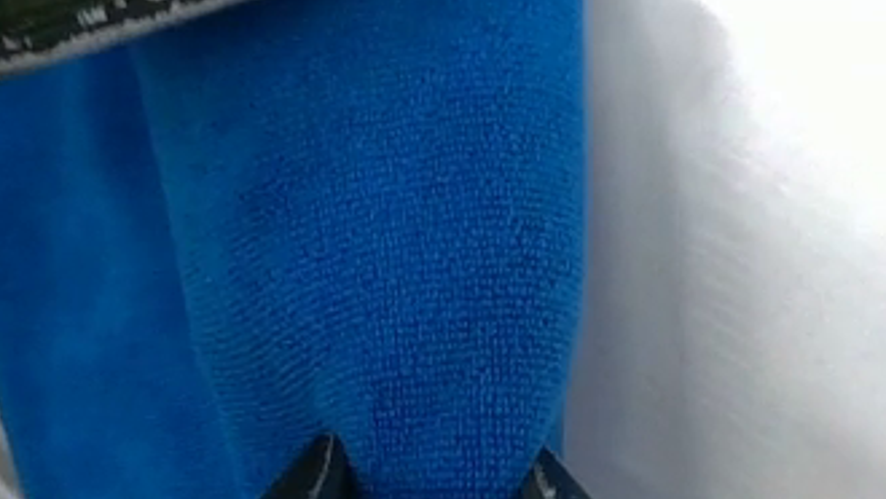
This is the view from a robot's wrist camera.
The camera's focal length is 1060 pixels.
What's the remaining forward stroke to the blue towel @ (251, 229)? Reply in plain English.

About 0.7 inches, forward only.

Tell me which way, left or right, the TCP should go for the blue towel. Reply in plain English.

My answer: left.

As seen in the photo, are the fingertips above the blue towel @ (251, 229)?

No.

